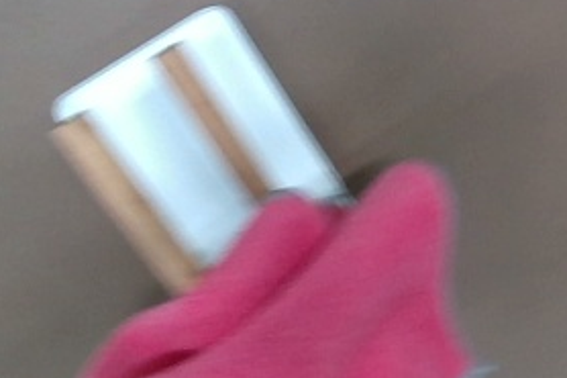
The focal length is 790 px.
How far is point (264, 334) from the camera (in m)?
0.320
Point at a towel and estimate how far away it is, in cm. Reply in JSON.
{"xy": [313, 356], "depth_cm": 32.8}
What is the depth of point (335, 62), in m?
0.443
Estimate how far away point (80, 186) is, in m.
0.432
